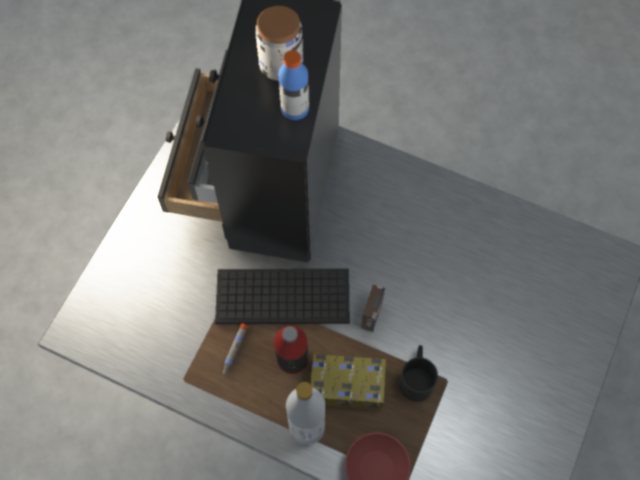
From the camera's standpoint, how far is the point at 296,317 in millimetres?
1962

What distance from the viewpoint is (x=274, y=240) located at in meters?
1.958

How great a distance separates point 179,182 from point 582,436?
3.416 feet

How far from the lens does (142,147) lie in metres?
2.991

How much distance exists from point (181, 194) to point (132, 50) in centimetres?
134.8

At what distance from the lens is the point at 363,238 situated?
6.764 feet

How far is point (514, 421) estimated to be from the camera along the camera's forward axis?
1.881 m

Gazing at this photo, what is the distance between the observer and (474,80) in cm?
309.8

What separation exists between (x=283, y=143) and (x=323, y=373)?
0.523 m

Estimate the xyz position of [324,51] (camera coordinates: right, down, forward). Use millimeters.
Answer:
(9, -367, 1716)

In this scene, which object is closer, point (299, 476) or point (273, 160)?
point (273, 160)

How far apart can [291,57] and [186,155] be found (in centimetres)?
58.1

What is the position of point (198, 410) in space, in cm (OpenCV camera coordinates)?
(-26.1, 36.7, 189.4)

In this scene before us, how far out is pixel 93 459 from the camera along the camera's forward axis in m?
2.557

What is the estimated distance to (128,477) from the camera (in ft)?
8.318

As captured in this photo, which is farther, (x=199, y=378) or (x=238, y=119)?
(x=199, y=378)

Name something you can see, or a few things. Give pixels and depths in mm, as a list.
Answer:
- bottle [293,86]: 1552 mm
- keyboard [282,296]: 1983 mm

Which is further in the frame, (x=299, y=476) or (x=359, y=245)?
(x=299, y=476)
